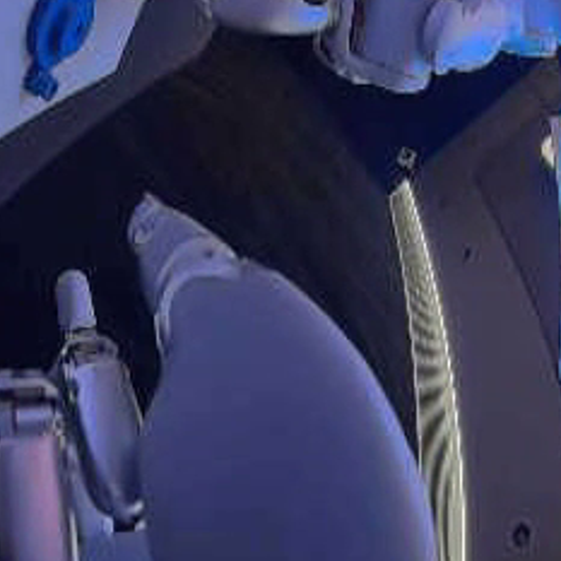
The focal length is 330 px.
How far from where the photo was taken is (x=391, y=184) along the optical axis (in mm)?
3005

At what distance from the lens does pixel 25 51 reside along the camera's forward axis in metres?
0.158

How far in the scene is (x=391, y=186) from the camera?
3.011 metres

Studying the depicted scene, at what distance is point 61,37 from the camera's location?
165 mm

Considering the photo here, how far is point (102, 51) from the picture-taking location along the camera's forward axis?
0.273 meters
